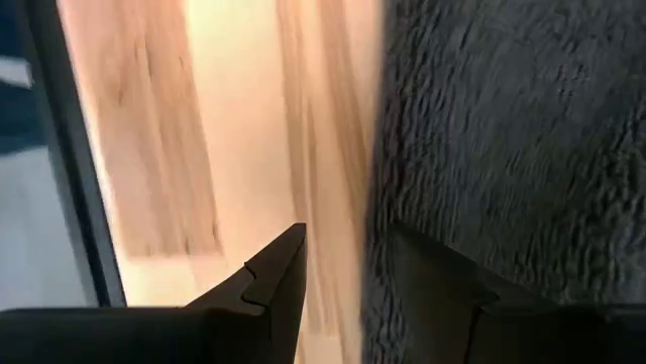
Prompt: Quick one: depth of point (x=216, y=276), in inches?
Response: 5.4 in

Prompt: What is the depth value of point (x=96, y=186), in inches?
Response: 5.5 in

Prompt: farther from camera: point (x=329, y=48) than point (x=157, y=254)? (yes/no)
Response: no

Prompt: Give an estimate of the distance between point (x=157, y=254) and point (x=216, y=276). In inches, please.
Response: 1.1 in

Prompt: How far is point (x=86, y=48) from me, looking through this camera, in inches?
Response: 5.0 in

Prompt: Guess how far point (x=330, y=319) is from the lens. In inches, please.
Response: 5.3 in

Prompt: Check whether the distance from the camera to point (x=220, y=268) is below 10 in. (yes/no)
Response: yes

